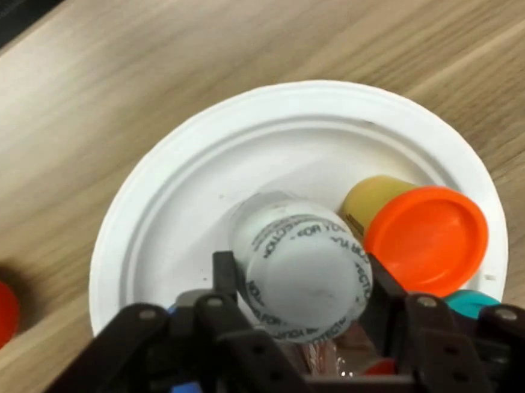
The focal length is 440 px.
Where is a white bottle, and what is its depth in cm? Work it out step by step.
Position in the image: (299, 253)
Endpoints: (245, 276), (364, 251)
Size in the image = √((364 − 245)² + (276 − 251)²) = 122 px
Real size ≈ 3.9 cm
Distance from the camera = focal length × real size ÷ size in the image = 440 × 3.9 ÷ 122 = 14.1 cm
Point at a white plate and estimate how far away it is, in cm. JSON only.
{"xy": [299, 137], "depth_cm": 21.5}
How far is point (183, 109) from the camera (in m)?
0.22
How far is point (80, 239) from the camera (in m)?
0.23
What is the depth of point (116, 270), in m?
0.22
